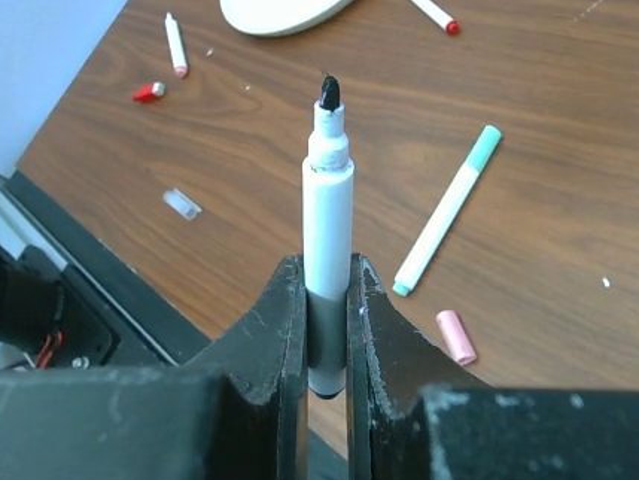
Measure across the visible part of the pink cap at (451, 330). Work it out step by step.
Actual size ≈ 3.3 cm
Edges: (442, 310), (467, 363)
Size in pixels = √((467 − 442)² + (363 − 310)²) = 59 px
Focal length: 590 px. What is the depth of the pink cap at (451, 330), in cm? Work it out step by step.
Distance from the camera = focal length × actual size ÷ size in pixels = 590 × 3.3 ÷ 59 = 33.0 cm
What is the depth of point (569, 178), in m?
0.345
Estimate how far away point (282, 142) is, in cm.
48.6
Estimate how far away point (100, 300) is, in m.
0.520
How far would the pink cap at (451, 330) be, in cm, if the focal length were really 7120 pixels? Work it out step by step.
Distance from the camera = focal length × actual size ÷ size in pixels = 7120 × 3.3 ÷ 59 = 398.2 cm
